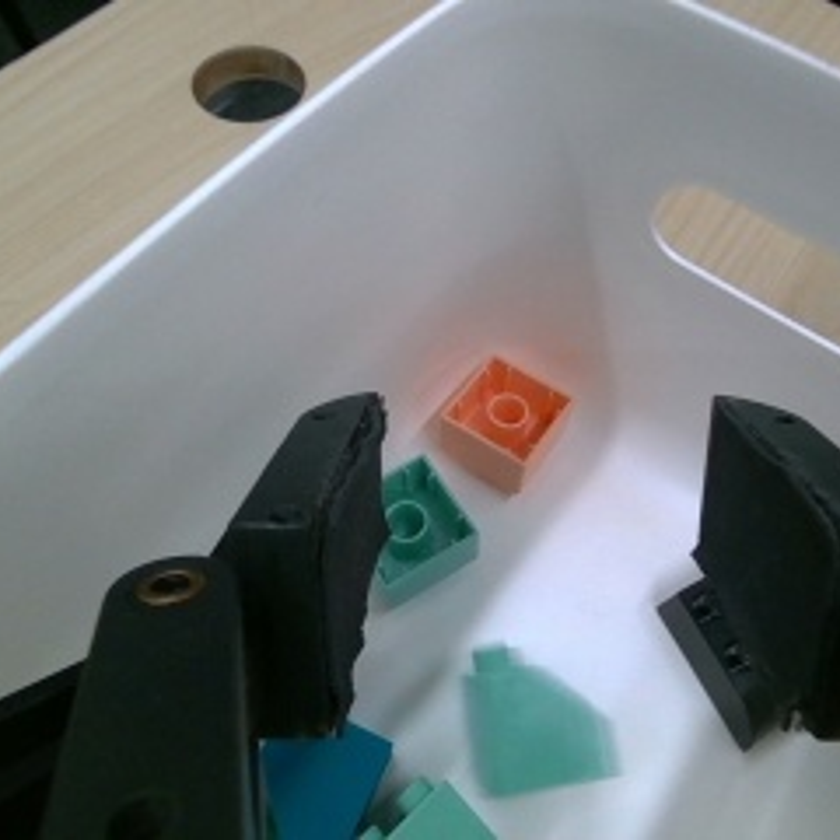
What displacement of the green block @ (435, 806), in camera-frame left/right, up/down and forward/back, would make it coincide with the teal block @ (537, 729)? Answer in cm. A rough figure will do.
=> 3 cm to the right, 0 cm up, 4 cm forward
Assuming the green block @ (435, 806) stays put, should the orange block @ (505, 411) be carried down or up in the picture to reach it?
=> down
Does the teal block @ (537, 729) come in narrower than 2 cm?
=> nope
